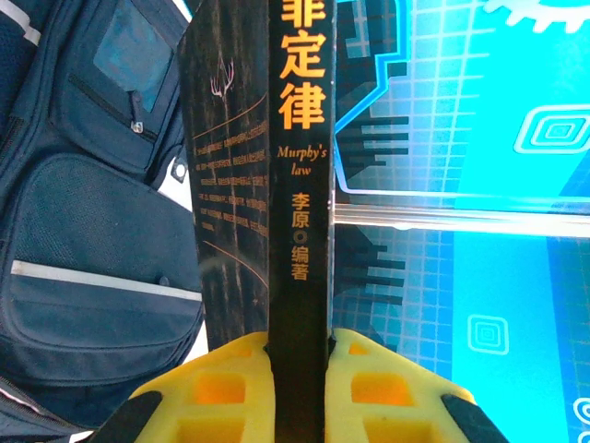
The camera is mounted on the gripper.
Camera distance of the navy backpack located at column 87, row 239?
Its depth is about 31.6 centimeters.
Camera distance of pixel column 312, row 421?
Its depth is about 7.6 centimeters.
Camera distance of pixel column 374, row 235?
Its depth is about 92.1 centimeters.
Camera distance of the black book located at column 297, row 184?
Its depth is about 7.2 centimeters.
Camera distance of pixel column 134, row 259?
Its depth is about 35.9 centimeters.
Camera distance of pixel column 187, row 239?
Its depth is about 43.2 centimeters.
